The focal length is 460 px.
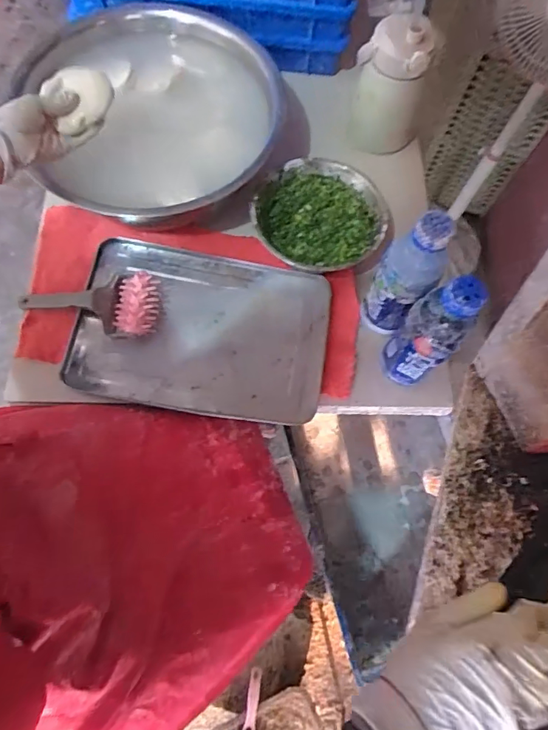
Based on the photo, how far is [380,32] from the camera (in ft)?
2.150

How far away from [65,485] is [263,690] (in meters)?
0.769

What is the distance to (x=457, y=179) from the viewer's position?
4.707ft

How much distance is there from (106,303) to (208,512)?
30.7 centimetres

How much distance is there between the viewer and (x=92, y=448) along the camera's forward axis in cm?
54.8

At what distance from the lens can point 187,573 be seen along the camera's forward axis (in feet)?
1.768

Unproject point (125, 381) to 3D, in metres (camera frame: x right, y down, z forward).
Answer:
(-0.201, 0.022, 0.620)

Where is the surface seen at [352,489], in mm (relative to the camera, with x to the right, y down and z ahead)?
(148, 234, 860)

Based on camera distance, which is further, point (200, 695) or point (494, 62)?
point (494, 62)

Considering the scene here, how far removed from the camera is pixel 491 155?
3.683 ft

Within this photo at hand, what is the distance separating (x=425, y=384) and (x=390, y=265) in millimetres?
188

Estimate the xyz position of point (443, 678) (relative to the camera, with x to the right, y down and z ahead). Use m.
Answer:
(0.120, 0.222, 0.325)

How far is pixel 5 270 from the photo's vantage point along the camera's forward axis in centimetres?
155.2

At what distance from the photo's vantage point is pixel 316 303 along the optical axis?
65.8 centimetres

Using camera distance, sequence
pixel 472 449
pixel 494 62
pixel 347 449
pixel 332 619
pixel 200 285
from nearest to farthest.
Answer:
1. pixel 472 449
2. pixel 200 285
3. pixel 347 449
4. pixel 494 62
5. pixel 332 619

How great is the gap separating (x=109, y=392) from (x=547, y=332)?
50.5cm

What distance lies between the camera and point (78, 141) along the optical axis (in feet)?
1.923

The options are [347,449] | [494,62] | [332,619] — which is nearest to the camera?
[347,449]

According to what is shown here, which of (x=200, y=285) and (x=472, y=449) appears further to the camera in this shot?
(x=200, y=285)

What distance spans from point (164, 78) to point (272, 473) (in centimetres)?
61.2

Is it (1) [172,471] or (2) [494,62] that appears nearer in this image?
(1) [172,471]

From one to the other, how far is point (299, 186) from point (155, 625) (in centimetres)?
60.6

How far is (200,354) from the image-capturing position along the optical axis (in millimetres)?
634
